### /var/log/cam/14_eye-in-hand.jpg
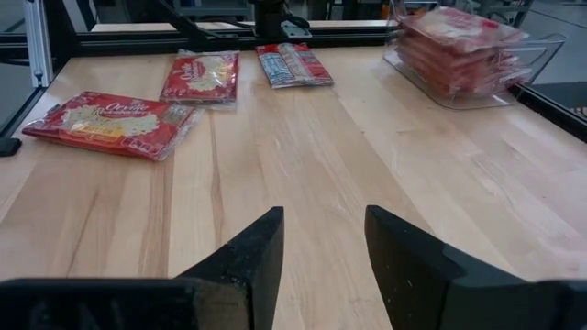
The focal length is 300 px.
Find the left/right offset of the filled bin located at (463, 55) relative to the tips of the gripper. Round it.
From here, 22 cm right.
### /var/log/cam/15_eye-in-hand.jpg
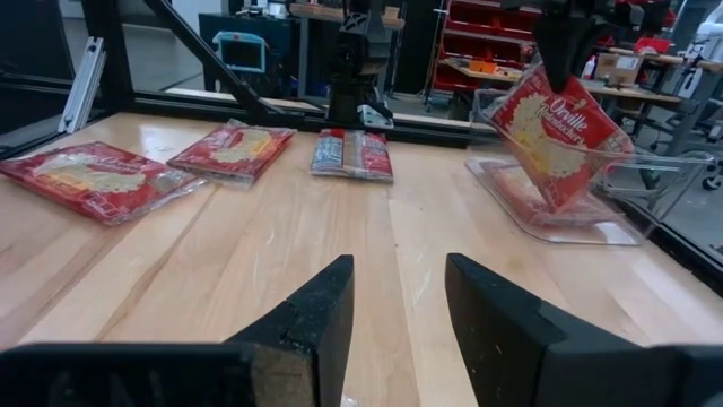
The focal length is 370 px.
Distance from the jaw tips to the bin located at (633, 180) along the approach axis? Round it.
Close to 25 cm.
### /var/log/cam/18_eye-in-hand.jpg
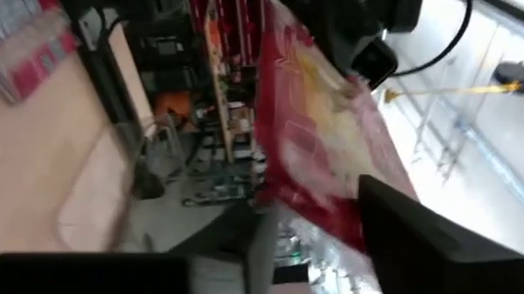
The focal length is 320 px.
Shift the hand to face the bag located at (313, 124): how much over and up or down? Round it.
Slide 0 cm left and 2 cm up.
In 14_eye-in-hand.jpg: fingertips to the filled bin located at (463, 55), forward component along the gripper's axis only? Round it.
Approx. 35 cm.
